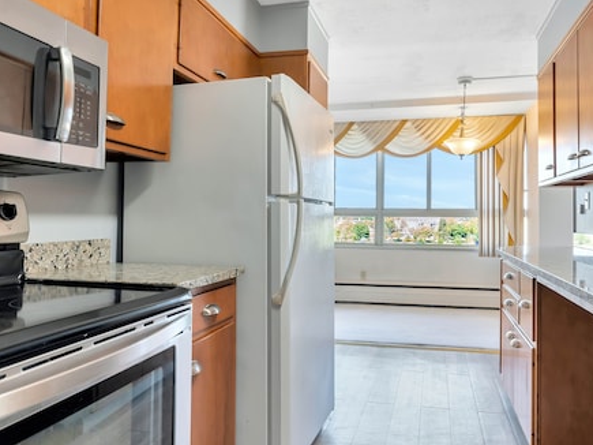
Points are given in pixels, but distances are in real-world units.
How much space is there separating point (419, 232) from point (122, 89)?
474cm

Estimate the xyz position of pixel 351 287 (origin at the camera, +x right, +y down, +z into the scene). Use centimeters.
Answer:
(76, 89, 582)

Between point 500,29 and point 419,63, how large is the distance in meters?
0.82

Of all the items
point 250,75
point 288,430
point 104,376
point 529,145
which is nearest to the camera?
point 104,376

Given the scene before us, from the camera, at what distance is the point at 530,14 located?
2.61m

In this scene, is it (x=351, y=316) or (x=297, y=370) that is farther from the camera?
(x=351, y=316)

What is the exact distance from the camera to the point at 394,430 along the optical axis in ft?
7.27

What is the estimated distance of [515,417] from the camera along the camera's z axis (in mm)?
2276

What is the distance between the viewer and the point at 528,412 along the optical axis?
1793mm

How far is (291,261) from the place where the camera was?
68.7 inches

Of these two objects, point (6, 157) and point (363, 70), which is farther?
point (363, 70)

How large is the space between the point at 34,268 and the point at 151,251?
0.41 meters

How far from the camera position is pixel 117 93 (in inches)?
63.4

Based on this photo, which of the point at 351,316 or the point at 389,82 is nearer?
the point at 389,82

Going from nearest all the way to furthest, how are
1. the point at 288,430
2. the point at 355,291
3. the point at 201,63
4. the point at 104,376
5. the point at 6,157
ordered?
1. the point at 104,376
2. the point at 6,157
3. the point at 288,430
4. the point at 201,63
5. the point at 355,291

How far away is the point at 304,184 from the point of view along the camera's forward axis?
189 centimetres

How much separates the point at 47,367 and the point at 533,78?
4.25m

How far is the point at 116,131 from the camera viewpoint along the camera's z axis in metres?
1.61

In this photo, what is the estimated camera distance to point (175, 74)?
80.0 inches

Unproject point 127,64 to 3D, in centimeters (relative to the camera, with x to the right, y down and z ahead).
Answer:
(-61, -58, 166)

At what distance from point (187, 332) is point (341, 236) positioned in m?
4.81

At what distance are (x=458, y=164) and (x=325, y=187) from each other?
405cm

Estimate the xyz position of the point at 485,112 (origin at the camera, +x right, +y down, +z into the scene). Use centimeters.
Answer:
(224, -129, 481)
